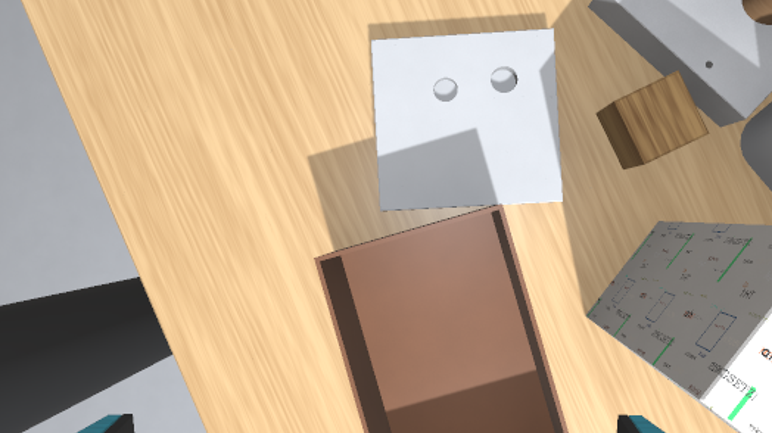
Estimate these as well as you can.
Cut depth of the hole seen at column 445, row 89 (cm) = 0.5
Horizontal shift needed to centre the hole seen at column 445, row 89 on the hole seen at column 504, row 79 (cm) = 3.5
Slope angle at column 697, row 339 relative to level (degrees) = 90
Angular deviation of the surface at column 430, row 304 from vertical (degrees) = 90
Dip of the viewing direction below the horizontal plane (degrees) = 84
